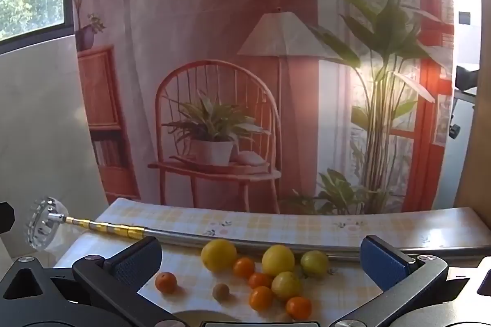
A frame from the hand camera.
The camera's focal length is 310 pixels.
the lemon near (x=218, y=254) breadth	6.2 centimetres
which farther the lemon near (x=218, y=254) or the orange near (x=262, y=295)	the lemon
